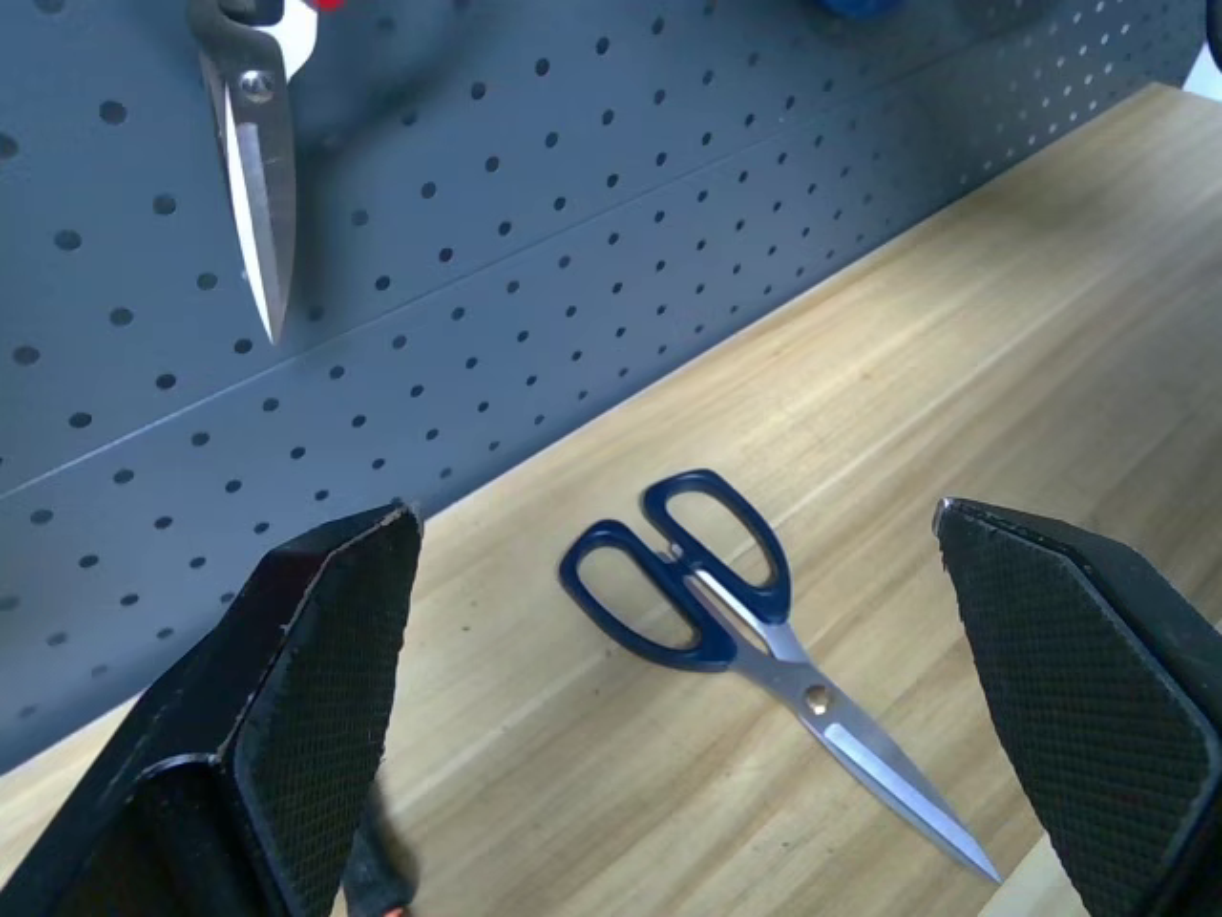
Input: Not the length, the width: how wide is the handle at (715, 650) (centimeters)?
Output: 3.7 cm.
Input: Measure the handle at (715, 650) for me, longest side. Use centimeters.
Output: 7.6 cm.
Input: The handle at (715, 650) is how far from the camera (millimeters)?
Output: 271 mm.
